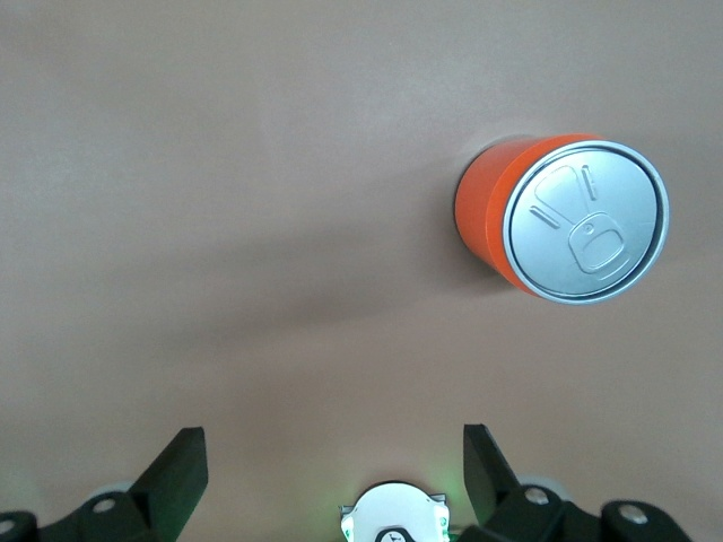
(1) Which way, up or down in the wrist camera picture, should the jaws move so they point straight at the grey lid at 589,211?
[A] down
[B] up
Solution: [B] up
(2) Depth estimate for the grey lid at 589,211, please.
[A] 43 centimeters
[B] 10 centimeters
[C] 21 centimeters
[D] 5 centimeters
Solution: [A] 43 centimeters
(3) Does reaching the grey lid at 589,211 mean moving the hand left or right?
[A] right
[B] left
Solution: [A] right
